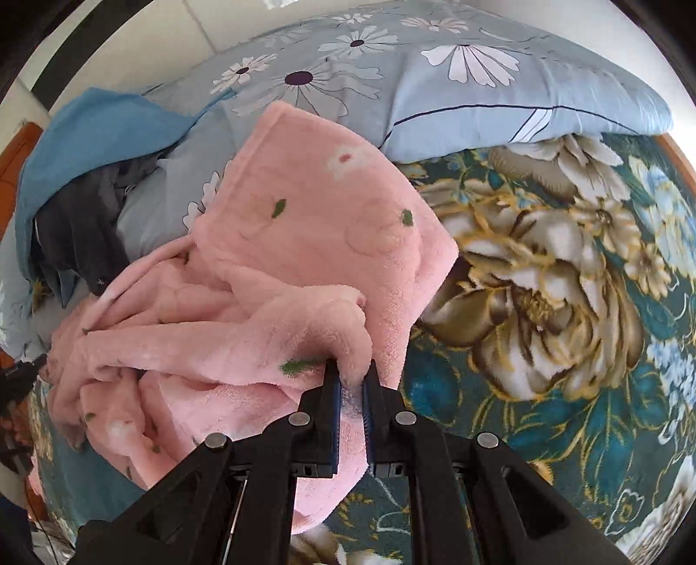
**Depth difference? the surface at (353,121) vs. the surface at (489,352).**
approx. 0.055 meters

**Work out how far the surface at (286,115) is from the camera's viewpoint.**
approx. 0.217 meters

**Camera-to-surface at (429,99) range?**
approx. 0.203 meters

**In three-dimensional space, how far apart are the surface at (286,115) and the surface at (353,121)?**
approx. 0.065 meters

